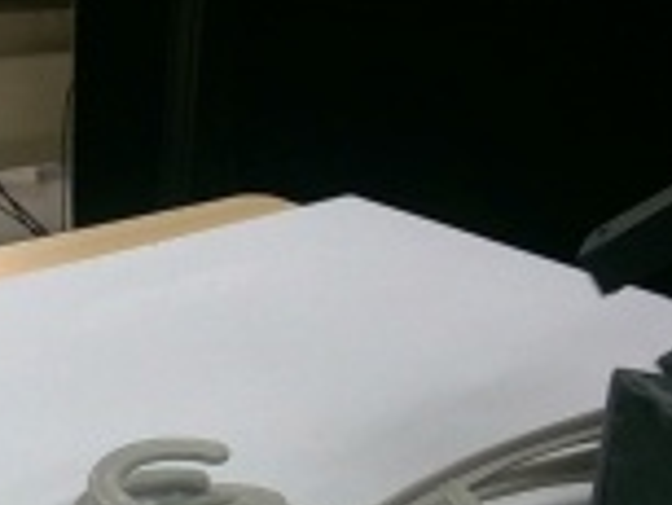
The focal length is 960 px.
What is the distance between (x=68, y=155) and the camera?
1611mm

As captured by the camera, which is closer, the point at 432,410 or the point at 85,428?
the point at 85,428

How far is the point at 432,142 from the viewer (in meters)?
1.303

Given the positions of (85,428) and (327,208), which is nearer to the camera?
(85,428)

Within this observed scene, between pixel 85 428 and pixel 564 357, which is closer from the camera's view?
pixel 85 428

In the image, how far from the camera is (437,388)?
0.472m

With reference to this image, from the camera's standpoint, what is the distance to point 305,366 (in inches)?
18.67

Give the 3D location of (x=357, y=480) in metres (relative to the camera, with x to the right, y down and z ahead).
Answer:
(0.008, 0.091, 0.383)

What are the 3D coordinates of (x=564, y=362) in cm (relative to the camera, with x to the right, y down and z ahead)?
(11.5, 5.8, 52.0)

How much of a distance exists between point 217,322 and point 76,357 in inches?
3.41

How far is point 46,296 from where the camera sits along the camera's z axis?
51.6 centimetres

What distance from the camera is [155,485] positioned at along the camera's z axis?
1.111 ft

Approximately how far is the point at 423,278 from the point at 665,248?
0.874 feet

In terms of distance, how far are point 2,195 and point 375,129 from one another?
0.987 meters

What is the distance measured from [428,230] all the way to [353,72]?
28.18 inches

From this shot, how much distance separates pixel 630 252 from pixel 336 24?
3.580ft

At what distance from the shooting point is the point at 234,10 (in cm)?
153.5

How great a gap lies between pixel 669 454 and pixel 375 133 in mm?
1289

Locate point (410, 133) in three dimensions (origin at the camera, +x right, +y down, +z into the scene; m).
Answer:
(0.091, -0.155, 1.329)

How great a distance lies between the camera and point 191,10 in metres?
1.570

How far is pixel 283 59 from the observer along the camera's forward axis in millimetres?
1478

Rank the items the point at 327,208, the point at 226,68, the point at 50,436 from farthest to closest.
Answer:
the point at 226,68 → the point at 327,208 → the point at 50,436

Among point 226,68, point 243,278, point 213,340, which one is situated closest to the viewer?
point 213,340
